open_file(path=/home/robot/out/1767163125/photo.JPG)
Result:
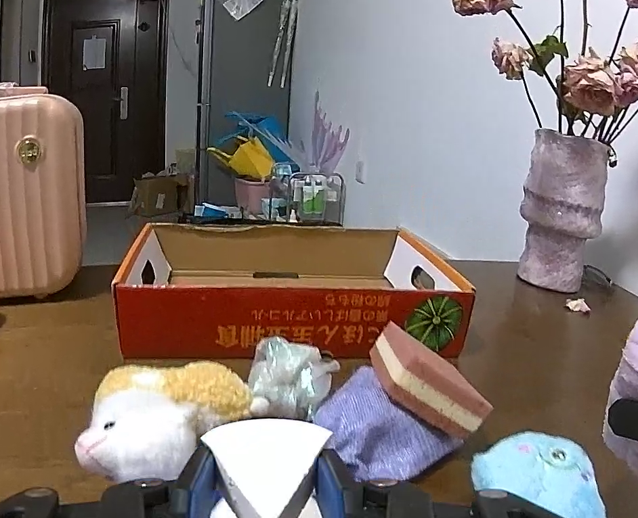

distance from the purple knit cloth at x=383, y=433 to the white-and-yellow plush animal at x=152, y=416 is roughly 145 mm
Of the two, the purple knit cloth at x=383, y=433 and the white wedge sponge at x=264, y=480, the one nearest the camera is the white wedge sponge.
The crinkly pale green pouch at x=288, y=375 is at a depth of 334 mm.
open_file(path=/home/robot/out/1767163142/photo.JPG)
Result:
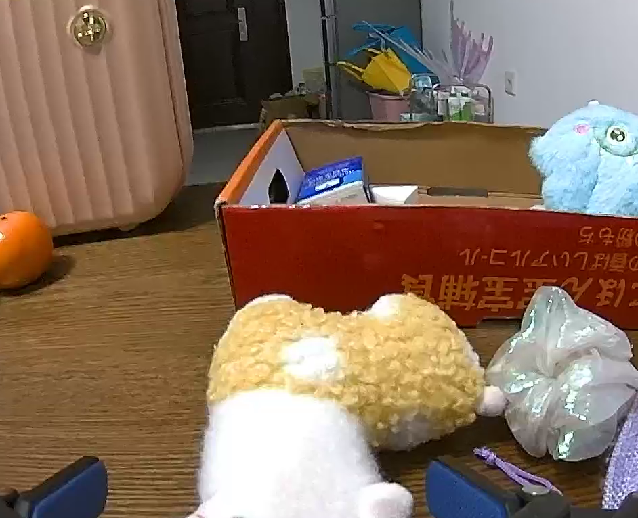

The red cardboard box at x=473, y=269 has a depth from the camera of 247 mm.
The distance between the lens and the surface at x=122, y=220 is 393 mm.
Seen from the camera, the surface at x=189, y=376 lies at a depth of 236 mm.
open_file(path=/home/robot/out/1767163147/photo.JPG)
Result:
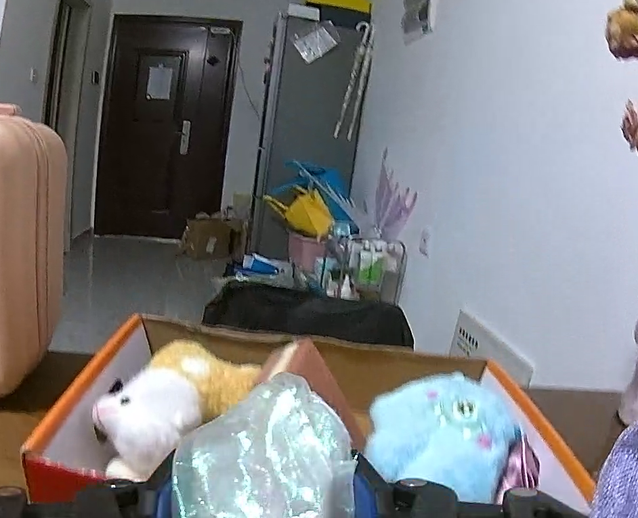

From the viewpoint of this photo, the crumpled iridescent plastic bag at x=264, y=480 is 117 mm away.
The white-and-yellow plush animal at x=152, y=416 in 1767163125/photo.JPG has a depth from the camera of 233 mm.
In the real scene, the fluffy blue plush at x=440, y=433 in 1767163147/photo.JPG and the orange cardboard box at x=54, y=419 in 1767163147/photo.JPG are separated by 215 mm, point to point.
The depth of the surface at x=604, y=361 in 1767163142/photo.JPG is 158 mm.
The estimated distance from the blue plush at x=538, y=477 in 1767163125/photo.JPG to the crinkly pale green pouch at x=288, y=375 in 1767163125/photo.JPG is 178 mm.
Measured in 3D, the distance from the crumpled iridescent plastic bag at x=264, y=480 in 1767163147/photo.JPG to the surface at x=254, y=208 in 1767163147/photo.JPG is 2975 mm.
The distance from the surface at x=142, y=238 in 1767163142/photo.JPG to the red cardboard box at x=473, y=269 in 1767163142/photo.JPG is 268 mm.
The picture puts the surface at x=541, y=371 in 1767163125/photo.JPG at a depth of 473 mm.
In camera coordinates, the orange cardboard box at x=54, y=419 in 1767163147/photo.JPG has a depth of 240 mm.
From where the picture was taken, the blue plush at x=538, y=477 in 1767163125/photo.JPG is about 265 mm away.
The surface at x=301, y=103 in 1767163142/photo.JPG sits 4073 mm from the camera.
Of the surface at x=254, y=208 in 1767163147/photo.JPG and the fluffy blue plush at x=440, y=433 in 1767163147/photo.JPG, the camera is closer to the fluffy blue plush at x=440, y=433 in 1767163147/photo.JPG.
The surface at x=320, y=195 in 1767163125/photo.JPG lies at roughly 2120 mm from the camera.
